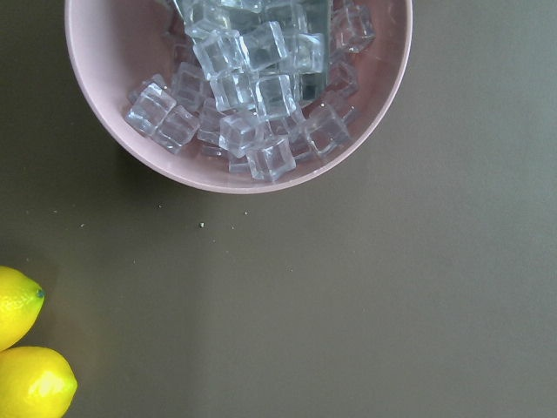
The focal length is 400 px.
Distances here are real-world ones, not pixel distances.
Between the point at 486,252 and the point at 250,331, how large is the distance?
0.21 meters

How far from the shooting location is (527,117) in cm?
33.7

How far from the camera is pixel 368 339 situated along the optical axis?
34.7 cm

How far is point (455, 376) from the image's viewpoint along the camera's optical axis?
351mm

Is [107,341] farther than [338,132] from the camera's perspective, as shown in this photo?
Yes

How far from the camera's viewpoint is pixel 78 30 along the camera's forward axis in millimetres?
235

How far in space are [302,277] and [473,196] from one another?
161mm

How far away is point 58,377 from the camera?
29.8 cm

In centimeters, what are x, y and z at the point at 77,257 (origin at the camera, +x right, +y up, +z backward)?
(-16.8, -4.1, -33.6)

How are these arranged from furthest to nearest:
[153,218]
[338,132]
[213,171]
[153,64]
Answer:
[153,218], [153,64], [213,171], [338,132]

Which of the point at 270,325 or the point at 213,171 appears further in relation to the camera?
the point at 270,325

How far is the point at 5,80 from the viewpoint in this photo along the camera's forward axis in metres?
0.33

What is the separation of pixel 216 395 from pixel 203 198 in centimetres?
17.0

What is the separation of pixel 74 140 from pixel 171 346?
0.19 m

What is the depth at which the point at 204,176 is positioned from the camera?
26.2 cm

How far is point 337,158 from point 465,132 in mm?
160

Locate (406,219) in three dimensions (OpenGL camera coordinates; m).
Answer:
(0.107, -0.010, -0.341)

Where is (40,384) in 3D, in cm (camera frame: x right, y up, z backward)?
(-17.2, -12.7, -28.8)

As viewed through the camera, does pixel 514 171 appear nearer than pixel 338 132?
No

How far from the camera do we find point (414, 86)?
0.33 m

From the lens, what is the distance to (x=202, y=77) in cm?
27.0

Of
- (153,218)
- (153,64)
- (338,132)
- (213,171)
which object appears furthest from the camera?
(153,218)

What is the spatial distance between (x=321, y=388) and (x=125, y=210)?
0.743ft
